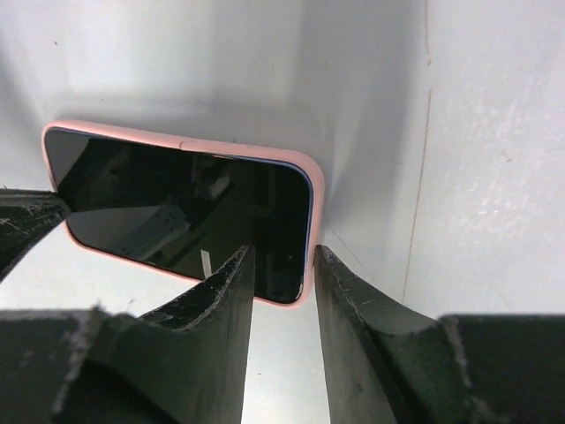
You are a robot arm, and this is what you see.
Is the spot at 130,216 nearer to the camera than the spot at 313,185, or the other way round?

The spot at 313,185

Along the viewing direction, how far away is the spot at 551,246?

12.7 cm

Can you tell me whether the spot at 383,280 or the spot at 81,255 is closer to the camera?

The spot at 383,280

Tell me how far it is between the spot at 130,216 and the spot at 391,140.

13.2 cm

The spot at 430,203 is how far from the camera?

13.4 cm

